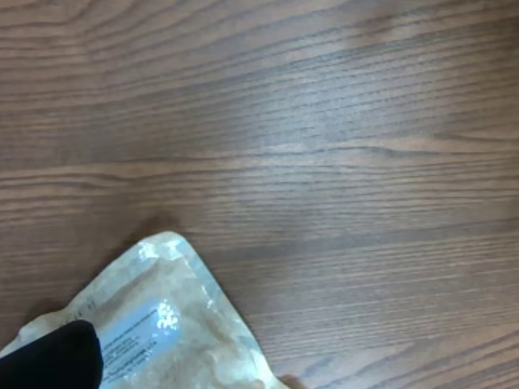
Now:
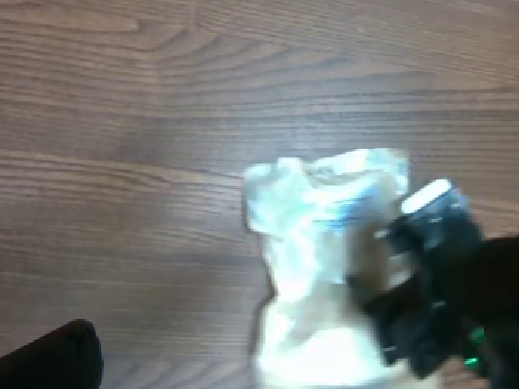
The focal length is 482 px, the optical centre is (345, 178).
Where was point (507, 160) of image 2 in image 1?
out of view
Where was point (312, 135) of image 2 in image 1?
[290, 90]
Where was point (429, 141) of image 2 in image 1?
[437, 70]
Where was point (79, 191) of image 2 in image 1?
[22, 209]
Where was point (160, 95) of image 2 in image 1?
[92, 75]
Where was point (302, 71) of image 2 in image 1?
[262, 12]
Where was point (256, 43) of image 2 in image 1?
out of view
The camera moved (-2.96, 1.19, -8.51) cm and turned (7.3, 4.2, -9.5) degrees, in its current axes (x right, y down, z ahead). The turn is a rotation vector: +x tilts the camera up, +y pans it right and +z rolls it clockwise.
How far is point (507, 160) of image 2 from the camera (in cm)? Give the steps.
Match in image 1: out of view, so can't triangulate
Estimated depth ≈ 50.3 cm
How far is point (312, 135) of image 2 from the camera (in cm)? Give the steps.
Match in image 1: (290, 90)
Lens distortion: small
Without the rotation = (290, 90) rotated by (-7.3, -4.2, 9.5) degrees = (265, 141)
Parallax in x = 265 − 312 = -47 px
Pixels from centre = 265 − 345 = -80 px
Depth = (focal length × move right − pixels from centre × move ahead) / parallax = (482 × (-2.96) − (-80) × (-8.51)) / (-47) = (-1426.72 − 680.8) / (-47) = -2107.52 / (-47) = 44.8 cm
